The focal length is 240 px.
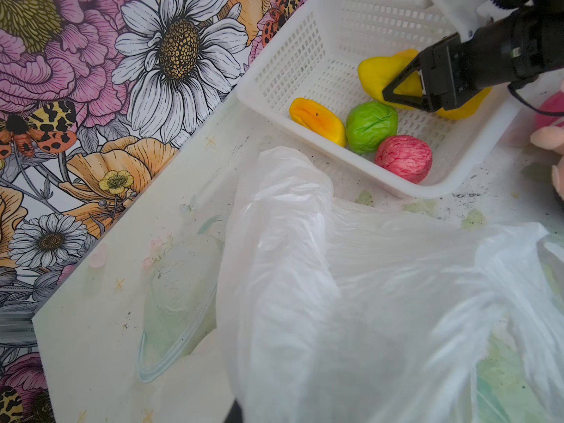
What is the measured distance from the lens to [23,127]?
0.351 m

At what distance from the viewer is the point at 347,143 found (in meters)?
0.396

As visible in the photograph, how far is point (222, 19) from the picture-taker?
474 millimetres

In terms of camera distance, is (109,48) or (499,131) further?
(109,48)

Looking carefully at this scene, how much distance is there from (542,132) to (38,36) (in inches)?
26.38

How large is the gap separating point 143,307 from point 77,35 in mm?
427

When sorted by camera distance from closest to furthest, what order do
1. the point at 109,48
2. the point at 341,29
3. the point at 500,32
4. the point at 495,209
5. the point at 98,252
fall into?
the point at 500,32, the point at 495,209, the point at 109,48, the point at 341,29, the point at 98,252

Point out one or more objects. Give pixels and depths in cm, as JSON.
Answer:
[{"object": "white basket", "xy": [282, 62], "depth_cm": 43.0}]

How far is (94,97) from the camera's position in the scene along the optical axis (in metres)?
0.394

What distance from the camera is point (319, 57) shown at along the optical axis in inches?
18.89

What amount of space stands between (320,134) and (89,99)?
400 mm

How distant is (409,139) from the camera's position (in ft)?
1.067

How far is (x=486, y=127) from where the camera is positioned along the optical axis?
0.257 m

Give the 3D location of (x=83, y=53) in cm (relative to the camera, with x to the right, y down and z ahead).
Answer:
(-31.5, -23.3, 35.4)

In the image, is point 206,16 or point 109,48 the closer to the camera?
point 109,48

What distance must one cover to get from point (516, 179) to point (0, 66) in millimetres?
717

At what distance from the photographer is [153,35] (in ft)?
1.335

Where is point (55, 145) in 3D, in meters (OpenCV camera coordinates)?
(-0.394, -0.107, 0.392)
